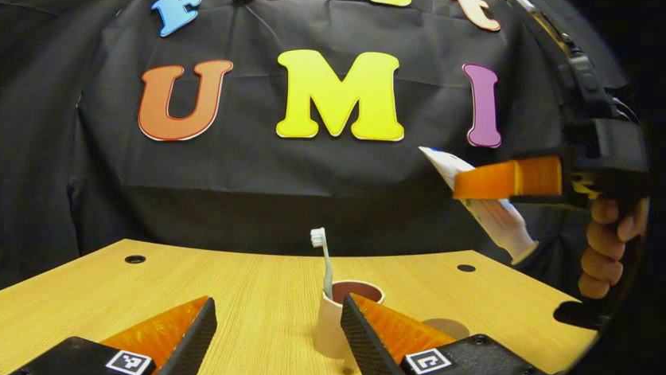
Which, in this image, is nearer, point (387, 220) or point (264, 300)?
point (264, 300)

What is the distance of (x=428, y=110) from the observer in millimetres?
676

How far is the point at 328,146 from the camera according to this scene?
635 mm

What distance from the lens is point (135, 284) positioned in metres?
0.318

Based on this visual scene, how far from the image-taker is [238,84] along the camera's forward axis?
24.04 inches

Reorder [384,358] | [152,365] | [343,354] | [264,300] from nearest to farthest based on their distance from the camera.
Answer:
[152,365] < [384,358] < [343,354] < [264,300]

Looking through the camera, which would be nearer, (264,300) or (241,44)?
(264,300)

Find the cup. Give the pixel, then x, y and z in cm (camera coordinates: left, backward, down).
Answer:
(332,322), at (-0.6, -23.7, 16.3)

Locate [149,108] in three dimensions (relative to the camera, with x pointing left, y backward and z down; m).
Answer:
(0.506, -0.555, -0.269)

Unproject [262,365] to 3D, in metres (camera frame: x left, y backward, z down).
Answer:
(0.064, -0.207, 0.223)

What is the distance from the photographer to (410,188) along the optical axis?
666 mm

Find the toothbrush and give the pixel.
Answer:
(329, 280)

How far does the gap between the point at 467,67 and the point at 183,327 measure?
0.945 meters

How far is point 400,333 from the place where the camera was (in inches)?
4.00

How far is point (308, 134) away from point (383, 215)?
1.001 feet

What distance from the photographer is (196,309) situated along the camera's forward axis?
0.364 ft

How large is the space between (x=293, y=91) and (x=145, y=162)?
1.514ft

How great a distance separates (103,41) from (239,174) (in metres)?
0.770

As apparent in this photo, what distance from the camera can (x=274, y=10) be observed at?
0.625 m
